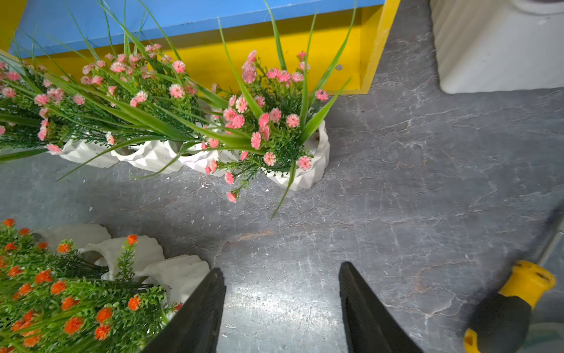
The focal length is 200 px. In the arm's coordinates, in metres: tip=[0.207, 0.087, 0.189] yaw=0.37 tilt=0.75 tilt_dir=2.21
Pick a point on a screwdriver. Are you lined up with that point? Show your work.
Screwdriver: at (498, 327)
Where the gripper would land if lowered straight down: (310, 247)
Error right in the image ~ 0.179 m
Error up in the image ~ -0.060 m
Image right, in the arm's axes = (cos(yaw), sin(yaw)) = (cos(0.37), sin(0.37)) = (0.932, 0.362)
Image up, in the arm's axes = (-sin(yaw), cos(yaw)) = (-0.362, 0.932)
Move = error right * image right + error up * image up = 0.179 * (0.932, 0.362) + (-0.060) * (-0.362, 0.932) = (0.189, 0.009) m
Goal = tip + move = (0.207, 0.087) + (0.189, 0.009) = (0.396, 0.096) m
Length of the move = sqrt(0.189**2 + 0.009**2) = 0.189 m
Lined up (within 0.02 m)? 0.189 >= 0.02, so no
